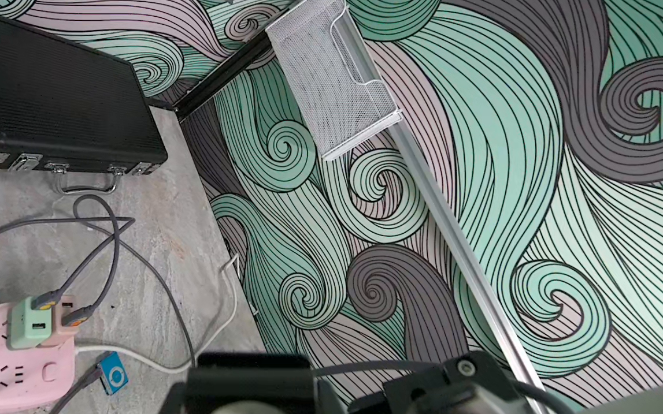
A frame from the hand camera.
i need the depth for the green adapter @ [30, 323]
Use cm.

33.6

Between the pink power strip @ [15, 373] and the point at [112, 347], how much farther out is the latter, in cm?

13.3

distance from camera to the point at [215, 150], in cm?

88.2

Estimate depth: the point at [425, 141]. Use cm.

74.9

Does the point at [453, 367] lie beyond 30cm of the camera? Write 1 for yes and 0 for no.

0

